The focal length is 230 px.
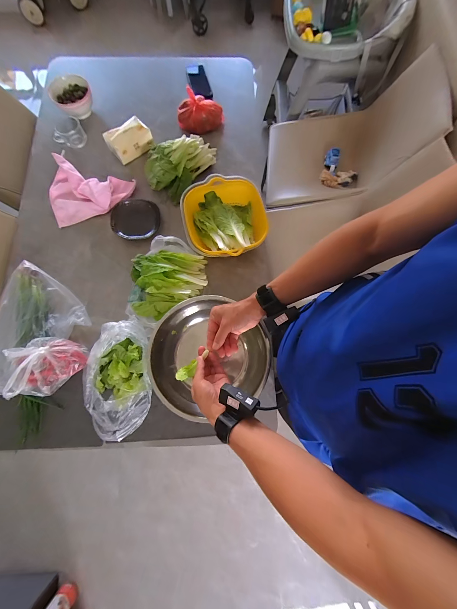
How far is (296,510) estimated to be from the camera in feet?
0.931

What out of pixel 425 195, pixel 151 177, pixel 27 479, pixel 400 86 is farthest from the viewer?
pixel 27 479

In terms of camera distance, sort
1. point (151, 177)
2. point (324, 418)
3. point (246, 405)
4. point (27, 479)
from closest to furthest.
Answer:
point (324, 418), point (246, 405), point (151, 177), point (27, 479)

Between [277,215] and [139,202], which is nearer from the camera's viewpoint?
[139,202]

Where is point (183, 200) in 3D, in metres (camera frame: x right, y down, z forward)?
(-0.129, -0.301, 0.677)

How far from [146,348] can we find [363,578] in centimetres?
51.7

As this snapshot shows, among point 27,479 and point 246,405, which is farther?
point 27,479

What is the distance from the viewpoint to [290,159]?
1.452 m

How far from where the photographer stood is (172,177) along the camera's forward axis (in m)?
0.741

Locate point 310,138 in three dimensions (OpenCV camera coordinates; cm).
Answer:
(45.8, -92.8, 130.7)

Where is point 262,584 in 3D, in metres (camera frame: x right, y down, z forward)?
(0.157, 1.295, 1.084)

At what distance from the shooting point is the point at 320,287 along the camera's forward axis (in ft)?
1.453

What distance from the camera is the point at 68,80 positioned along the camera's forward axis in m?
0.797

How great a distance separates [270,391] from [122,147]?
0.888m

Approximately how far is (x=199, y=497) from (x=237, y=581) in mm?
368

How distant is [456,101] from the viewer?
81.8 cm

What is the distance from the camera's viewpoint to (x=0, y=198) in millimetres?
816

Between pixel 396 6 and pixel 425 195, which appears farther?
pixel 396 6

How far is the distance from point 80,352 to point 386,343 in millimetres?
694

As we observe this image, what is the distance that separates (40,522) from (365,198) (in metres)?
2.129

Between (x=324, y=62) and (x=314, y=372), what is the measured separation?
55.51 inches

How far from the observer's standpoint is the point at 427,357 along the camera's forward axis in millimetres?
212

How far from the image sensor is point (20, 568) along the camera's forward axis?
3.613 feet
